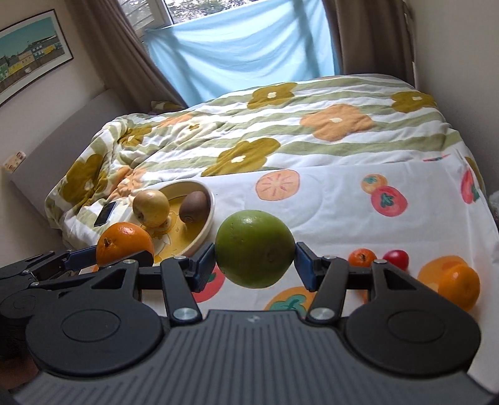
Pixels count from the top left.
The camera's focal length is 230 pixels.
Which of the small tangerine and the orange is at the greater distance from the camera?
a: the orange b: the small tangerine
b
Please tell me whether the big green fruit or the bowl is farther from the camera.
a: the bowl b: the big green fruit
a
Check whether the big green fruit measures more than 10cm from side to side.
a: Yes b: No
b
